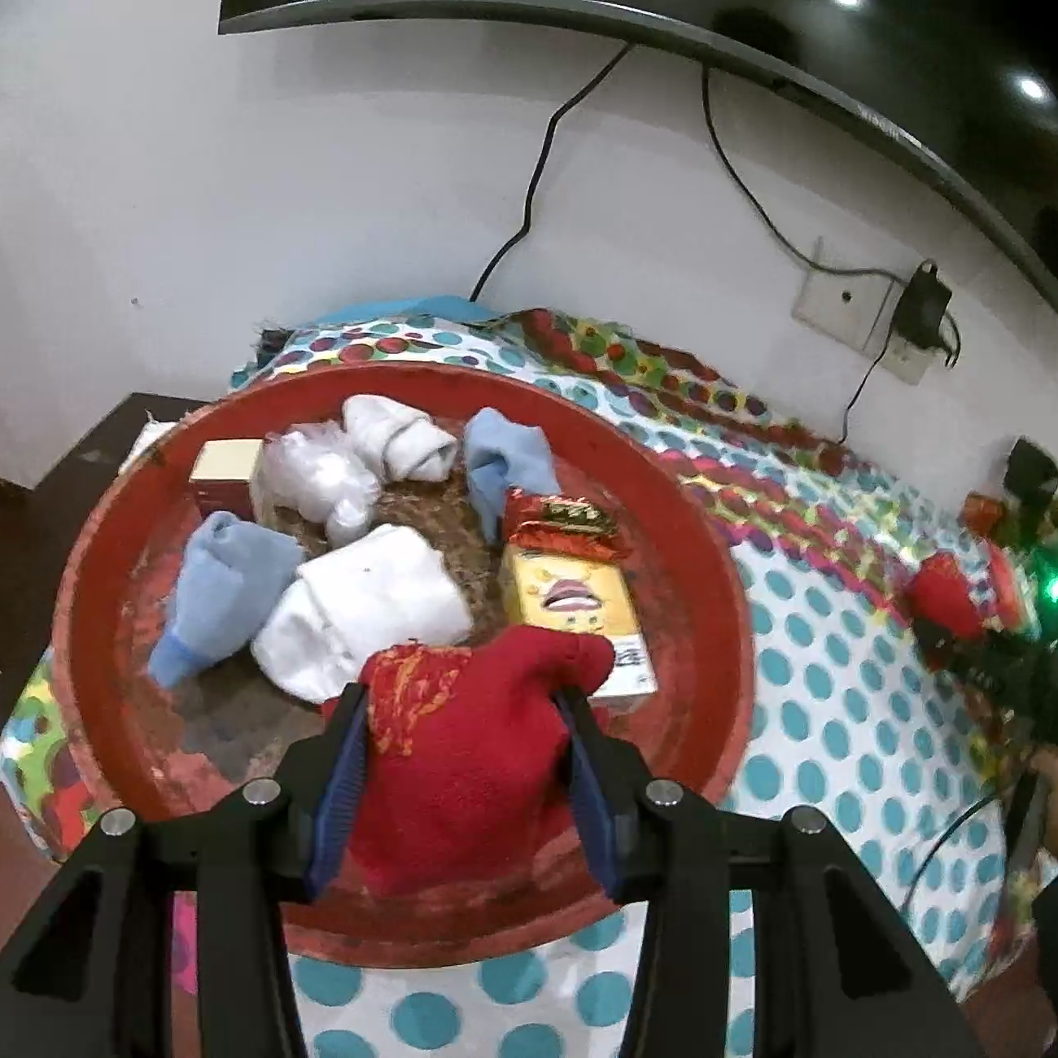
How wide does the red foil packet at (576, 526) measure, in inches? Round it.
Maybe 1 inch.
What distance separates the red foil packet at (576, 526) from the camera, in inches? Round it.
I'd say 9 inches.
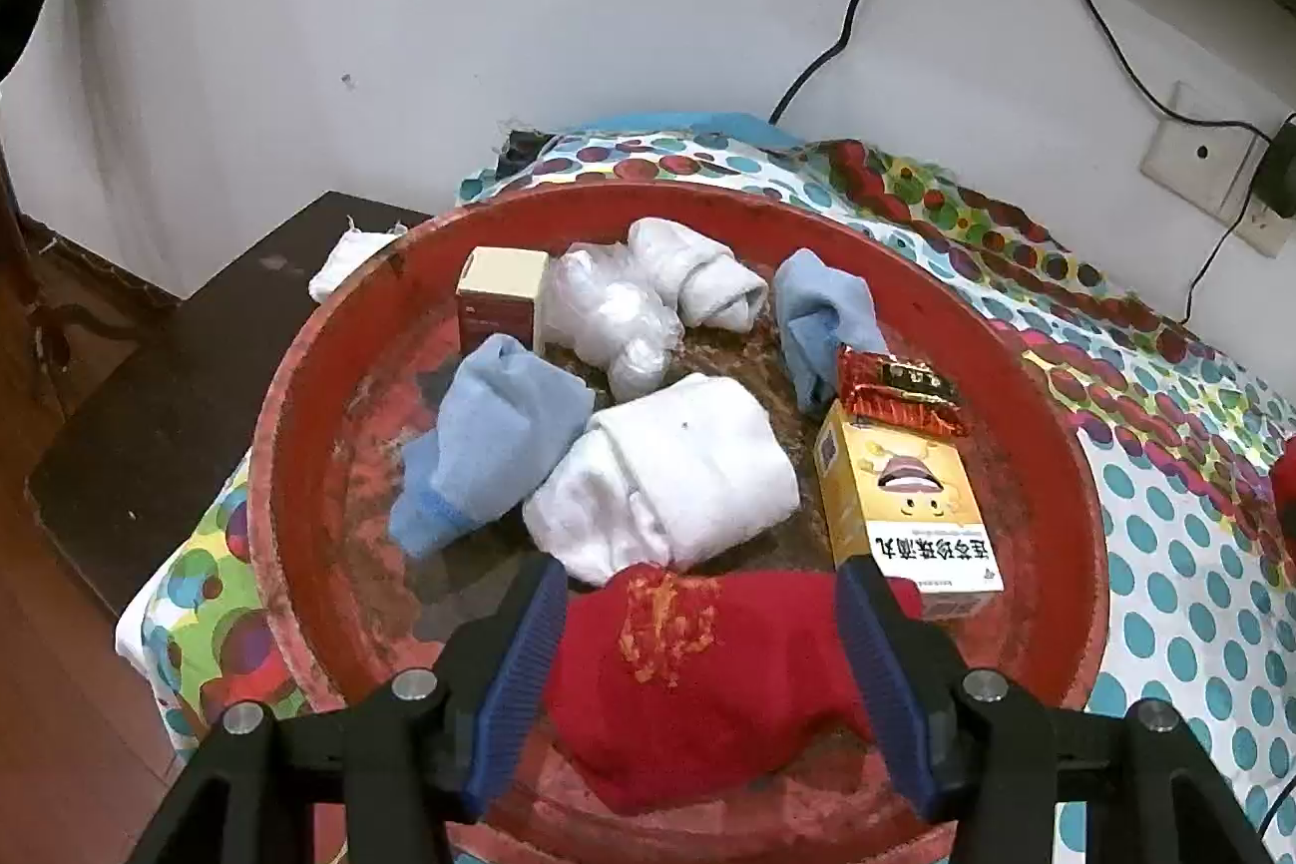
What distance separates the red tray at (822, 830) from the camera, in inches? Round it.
I'd say 6 inches.
